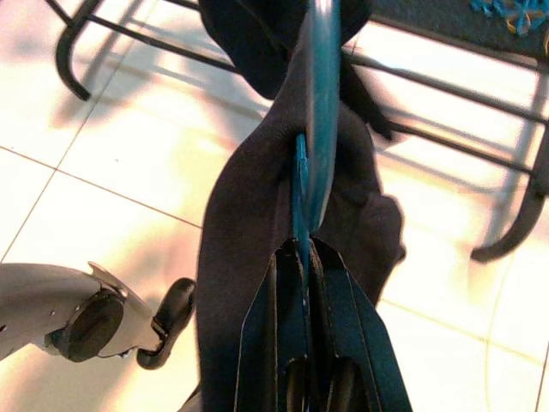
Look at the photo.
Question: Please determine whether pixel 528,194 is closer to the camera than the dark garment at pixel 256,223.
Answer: no

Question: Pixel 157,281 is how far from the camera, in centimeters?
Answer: About 76.0 cm from the camera.

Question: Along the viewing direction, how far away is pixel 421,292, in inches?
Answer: Its depth is about 28.3 in.

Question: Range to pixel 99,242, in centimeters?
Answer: Estimated at 81.4 cm.

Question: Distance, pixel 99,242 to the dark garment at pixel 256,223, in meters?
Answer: Roughly 0.790 m in a straight line.

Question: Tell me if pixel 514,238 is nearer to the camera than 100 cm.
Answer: yes

